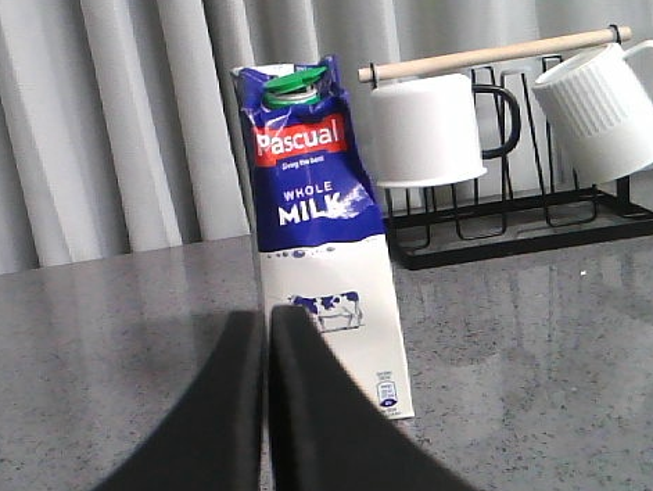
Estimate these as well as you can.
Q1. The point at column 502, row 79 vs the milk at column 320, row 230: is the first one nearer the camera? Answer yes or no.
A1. No

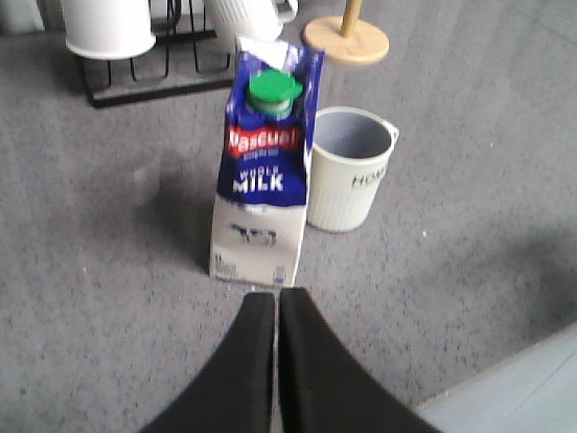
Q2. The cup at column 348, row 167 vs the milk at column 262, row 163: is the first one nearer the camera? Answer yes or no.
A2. No

